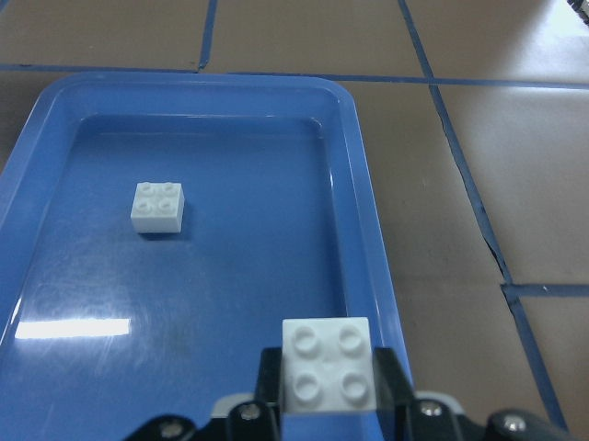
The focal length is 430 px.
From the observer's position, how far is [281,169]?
1.191ft

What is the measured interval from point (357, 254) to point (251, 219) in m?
0.088

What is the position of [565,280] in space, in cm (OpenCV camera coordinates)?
(20.0, 4.5, 31.8)

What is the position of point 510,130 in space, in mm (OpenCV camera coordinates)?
(208, -88, 417)

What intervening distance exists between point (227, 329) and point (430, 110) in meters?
0.295

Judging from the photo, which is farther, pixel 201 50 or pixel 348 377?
pixel 201 50

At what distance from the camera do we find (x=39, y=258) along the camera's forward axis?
297 millimetres

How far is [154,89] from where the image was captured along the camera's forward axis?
378 millimetres

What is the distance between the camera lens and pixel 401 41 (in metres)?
0.501

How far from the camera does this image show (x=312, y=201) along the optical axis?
34.4cm

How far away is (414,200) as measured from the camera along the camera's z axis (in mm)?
355

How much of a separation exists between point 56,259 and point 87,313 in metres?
0.052

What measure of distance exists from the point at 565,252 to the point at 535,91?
21.1 centimetres

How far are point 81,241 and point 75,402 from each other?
114 mm

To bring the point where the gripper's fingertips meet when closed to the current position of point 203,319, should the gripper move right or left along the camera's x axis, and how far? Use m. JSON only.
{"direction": "left", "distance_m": 0.072}

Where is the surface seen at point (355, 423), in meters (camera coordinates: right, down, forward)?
(0.034, 0.117, 0.246)

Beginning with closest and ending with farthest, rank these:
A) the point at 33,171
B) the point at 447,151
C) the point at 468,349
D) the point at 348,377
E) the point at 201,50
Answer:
1. the point at 348,377
2. the point at 468,349
3. the point at 33,171
4. the point at 447,151
5. the point at 201,50

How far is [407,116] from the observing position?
0.420 meters

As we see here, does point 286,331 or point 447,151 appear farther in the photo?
point 447,151

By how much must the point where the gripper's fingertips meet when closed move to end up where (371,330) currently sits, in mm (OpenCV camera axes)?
(34, 9, 99)

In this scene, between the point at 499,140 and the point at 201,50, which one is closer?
the point at 499,140

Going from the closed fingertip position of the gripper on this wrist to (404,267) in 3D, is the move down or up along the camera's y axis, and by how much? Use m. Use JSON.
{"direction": "up", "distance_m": 0.023}

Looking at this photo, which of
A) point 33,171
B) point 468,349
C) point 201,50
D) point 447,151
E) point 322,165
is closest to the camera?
point 468,349

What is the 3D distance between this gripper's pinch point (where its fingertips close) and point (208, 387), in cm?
12.0

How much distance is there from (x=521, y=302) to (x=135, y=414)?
0.264m

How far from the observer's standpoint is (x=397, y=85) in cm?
44.9

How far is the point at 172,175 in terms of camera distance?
0.351 m
